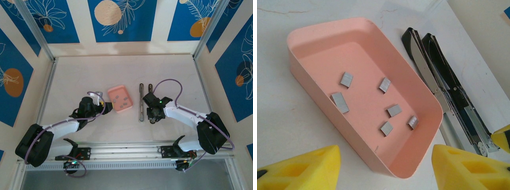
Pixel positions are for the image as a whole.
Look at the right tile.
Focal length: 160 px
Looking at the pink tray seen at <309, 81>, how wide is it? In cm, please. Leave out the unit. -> 18.1
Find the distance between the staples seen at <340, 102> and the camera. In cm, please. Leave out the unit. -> 18.1
